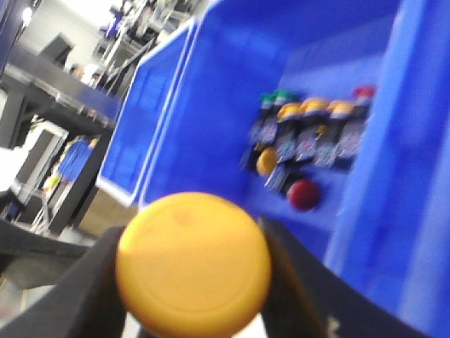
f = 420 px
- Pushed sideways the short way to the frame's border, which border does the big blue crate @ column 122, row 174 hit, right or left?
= left
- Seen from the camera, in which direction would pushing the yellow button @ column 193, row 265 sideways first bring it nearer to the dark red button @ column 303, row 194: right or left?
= right
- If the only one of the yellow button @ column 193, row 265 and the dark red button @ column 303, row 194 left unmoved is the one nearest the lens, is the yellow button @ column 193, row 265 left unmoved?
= yes
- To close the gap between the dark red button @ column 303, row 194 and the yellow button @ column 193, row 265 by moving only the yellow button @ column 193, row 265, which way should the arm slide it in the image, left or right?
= right
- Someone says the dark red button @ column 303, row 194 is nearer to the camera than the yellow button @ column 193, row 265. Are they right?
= no
